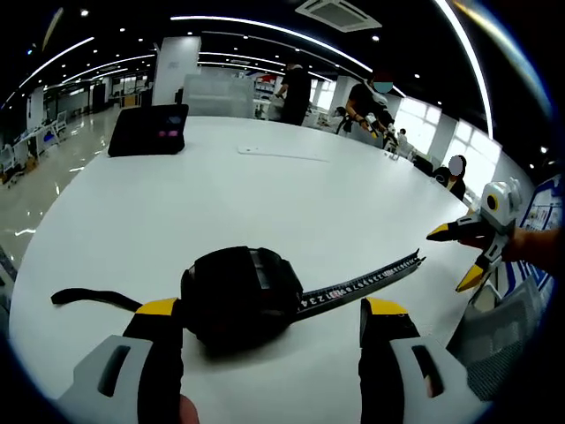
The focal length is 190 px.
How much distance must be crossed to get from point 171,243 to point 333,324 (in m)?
0.219

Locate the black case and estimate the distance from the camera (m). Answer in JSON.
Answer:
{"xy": [242, 291], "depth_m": 0.094}

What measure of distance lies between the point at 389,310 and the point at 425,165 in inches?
77.33

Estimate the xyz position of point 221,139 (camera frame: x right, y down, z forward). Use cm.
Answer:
(-19.9, -26.3, 59.3)

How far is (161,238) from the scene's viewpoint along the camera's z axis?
0.216 m

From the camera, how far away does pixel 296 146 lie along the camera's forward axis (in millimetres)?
690

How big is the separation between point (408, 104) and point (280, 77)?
4467 millimetres

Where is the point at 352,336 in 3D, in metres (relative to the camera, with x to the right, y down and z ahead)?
(0.080, 0.132, 0.159)

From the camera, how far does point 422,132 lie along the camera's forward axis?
12.861ft

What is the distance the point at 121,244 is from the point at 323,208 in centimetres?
34.8

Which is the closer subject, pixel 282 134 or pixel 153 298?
pixel 153 298

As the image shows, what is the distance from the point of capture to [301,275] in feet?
0.720

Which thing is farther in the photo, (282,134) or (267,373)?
(282,134)

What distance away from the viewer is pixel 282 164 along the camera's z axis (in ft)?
1.621

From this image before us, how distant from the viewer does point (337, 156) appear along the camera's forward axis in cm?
71.9

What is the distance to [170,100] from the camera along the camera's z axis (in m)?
3.221

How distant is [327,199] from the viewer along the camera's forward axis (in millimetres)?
389

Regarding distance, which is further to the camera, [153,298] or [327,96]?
[327,96]
